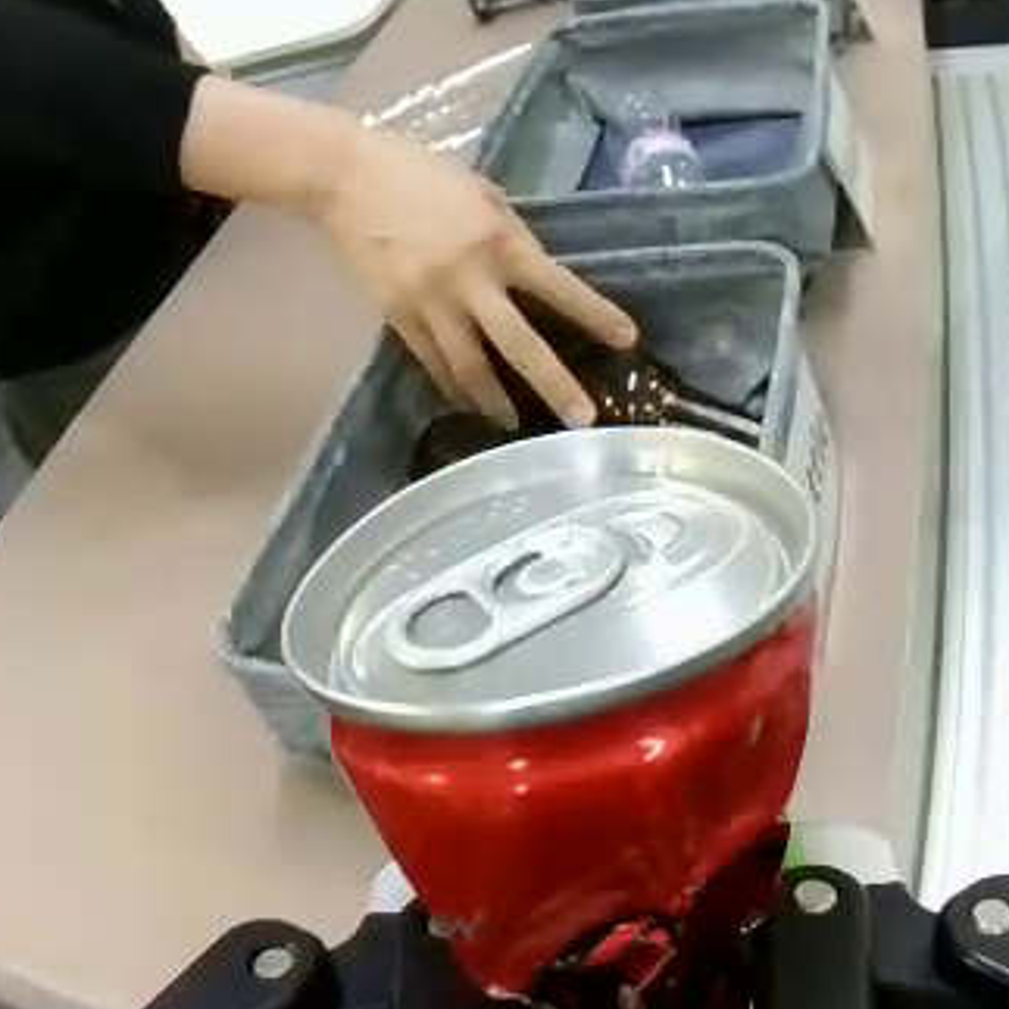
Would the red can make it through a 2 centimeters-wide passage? No
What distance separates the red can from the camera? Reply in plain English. Maybe 9.5 centimeters.
